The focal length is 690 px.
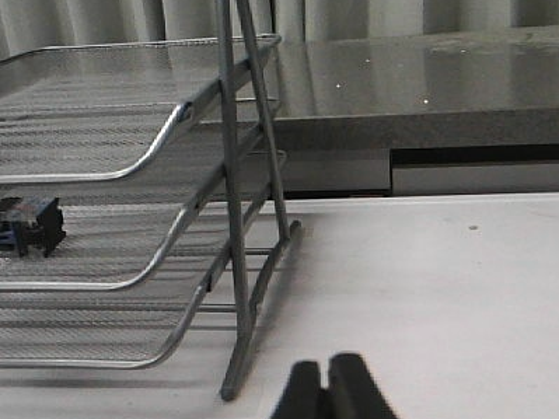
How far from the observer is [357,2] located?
1.249 meters

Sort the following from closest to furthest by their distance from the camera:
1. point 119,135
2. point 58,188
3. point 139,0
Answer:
1. point 58,188
2. point 119,135
3. point 139,0

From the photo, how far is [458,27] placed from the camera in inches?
48.33

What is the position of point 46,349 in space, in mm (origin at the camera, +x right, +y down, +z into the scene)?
(-169, 102, 516)

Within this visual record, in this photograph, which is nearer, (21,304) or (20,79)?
(21,304)

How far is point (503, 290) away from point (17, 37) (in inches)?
43.94

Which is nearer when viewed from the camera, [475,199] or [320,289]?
[320,289]

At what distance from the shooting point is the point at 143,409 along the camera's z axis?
450mm

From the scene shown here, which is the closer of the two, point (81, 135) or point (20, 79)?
point (81, 135)

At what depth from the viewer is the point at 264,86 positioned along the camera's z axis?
0.564 m

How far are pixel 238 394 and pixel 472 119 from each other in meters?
0.392

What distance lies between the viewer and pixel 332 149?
0.741m

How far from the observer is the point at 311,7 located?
1223mm

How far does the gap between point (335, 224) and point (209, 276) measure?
26.5 cm

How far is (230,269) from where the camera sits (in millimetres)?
593

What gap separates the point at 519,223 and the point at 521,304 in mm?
153

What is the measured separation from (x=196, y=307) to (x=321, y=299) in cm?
15.2

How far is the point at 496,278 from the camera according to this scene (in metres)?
0.559

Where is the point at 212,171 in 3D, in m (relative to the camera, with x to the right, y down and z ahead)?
(-0.045, -0.025, 0.464)

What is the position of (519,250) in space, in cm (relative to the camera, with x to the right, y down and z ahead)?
(21.2, 3.6, 60.1)

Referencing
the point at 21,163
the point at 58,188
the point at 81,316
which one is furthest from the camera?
the point at 81,316

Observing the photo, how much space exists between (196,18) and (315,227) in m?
0.736

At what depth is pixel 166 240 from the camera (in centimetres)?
39.9
